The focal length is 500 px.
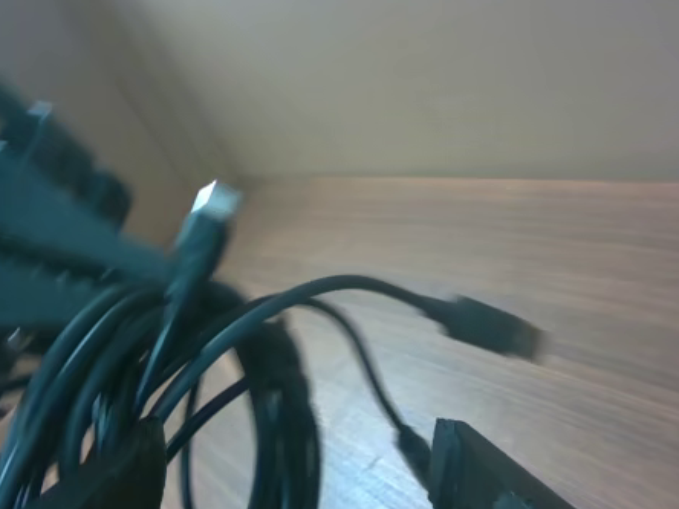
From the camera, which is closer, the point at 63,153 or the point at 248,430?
the point at 63,153

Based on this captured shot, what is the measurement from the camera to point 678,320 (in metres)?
0.373

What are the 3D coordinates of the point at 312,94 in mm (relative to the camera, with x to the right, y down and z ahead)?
(-41, -241, 746)

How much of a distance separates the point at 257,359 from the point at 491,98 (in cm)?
52.0

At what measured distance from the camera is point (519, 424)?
363mm

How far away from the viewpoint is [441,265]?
543mm

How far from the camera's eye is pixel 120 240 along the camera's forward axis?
127mm

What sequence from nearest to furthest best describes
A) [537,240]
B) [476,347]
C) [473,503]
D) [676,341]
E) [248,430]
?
[473,503]
[676,341]
[476,347]
[248,430]
[537,240]

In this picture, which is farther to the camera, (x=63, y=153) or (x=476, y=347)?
(x=476, y=347)

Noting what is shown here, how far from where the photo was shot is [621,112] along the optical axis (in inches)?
19.26

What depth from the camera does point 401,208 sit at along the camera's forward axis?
0.672m

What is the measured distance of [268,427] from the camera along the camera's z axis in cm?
12.9

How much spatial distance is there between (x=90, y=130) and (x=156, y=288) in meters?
0.871

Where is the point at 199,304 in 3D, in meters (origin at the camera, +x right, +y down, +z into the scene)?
(-0.035, 0.013, 0.123)

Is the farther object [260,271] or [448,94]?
[260,271]

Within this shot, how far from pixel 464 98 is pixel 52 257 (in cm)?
54.7

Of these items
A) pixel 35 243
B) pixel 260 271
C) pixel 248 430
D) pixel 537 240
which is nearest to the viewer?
pixel 35 243

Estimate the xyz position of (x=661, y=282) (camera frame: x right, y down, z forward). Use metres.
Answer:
(0.252, 0.022, 0.405)

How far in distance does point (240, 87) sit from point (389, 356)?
0.582m

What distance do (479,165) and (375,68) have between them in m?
0.182

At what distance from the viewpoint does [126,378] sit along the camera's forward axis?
0.379 feet

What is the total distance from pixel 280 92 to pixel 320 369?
48.1 centimetres

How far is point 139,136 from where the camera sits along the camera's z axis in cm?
91.9
